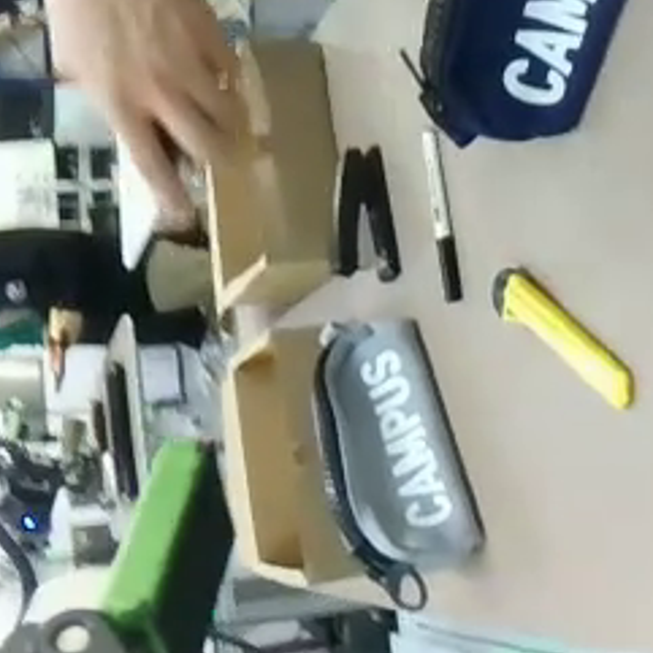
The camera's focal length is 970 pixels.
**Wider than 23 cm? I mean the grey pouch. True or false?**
False

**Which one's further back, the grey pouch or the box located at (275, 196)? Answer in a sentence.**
In this photo, of the grey pouch and the box located at (275, 196), the more distant one is the box.

